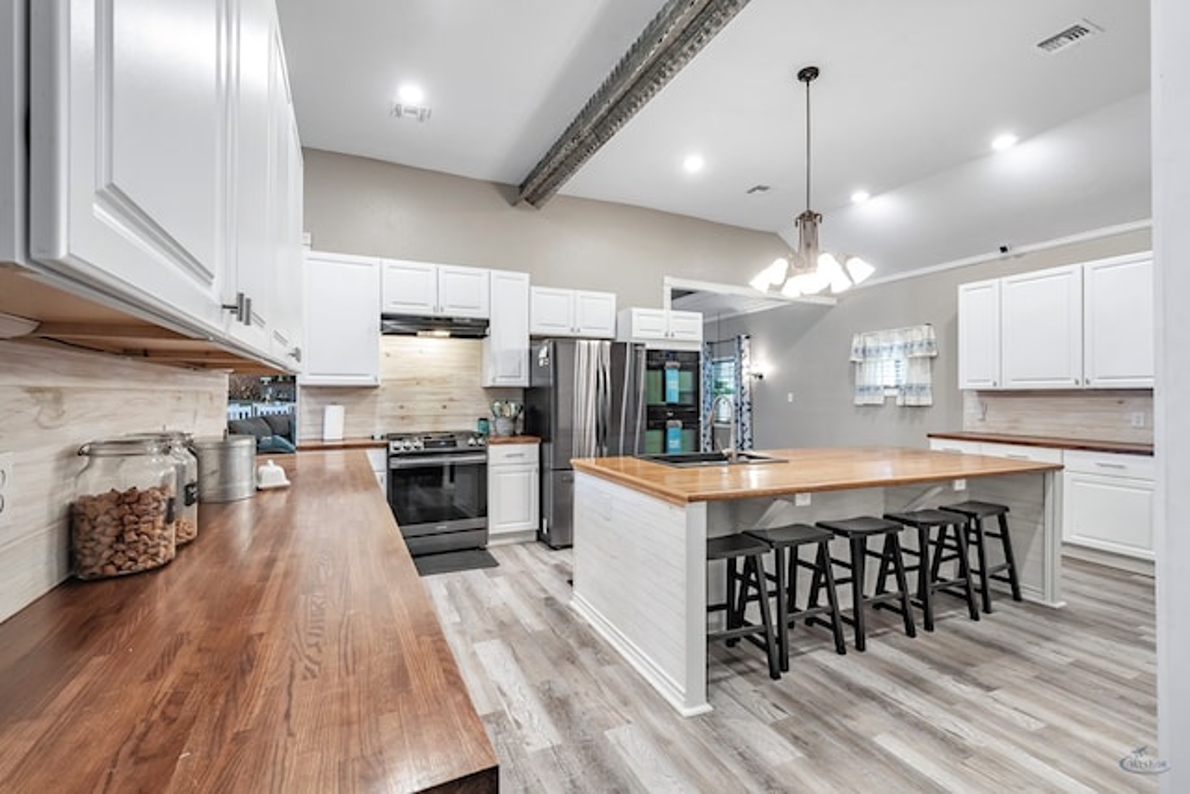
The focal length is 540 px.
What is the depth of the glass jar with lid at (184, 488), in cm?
141.2
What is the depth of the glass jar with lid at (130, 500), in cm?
115.3
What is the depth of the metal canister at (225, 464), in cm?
195.2
